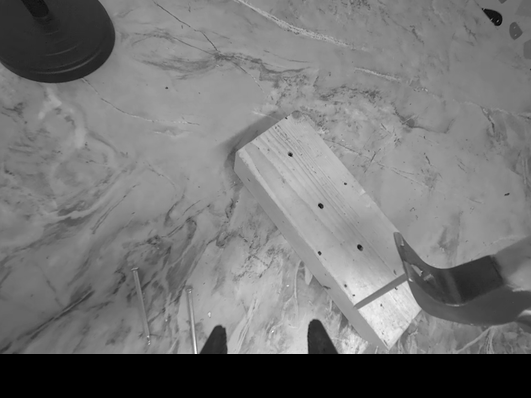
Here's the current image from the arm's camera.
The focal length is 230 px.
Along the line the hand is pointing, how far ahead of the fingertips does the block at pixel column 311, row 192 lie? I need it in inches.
around 4.9 in
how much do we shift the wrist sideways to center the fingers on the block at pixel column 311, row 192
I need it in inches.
1.8 in right
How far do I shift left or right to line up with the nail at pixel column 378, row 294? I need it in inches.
3.9 in right
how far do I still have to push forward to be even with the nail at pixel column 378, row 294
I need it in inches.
around 3.1 in
